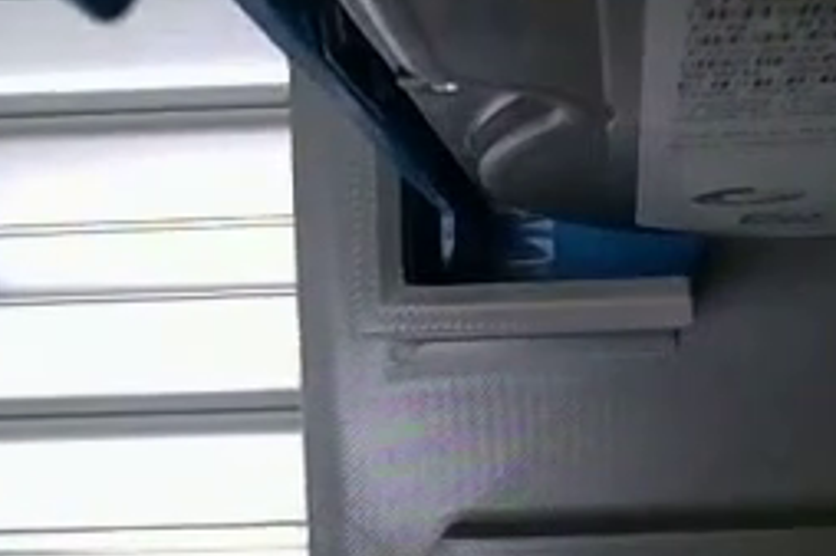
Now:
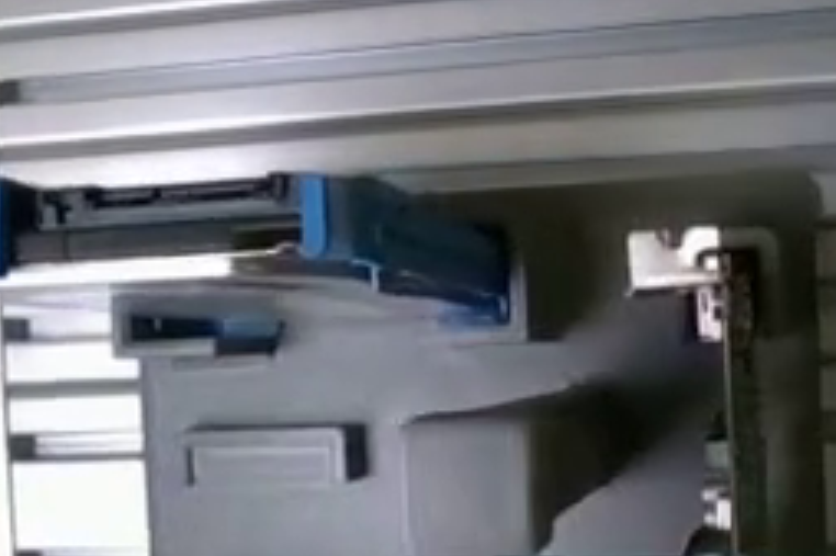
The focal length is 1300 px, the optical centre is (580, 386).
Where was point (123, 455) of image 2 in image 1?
out of view
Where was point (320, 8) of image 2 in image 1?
out of view
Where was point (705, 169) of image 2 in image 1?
out of view
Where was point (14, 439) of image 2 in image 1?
out of view
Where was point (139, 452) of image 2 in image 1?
out of view
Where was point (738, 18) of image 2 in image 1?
out of view
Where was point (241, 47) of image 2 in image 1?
out of view
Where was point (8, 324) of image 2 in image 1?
out of view
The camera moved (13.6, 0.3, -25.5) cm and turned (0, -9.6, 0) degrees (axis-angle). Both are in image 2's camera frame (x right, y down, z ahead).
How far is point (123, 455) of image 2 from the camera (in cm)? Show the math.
Same point in image 1: out of view, so can't triangulate
Depth: about 43.3 cm
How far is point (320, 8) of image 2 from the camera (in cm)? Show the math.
Same point in image 1: out of view, so can't triangulate
Depth: about 41.3 cm
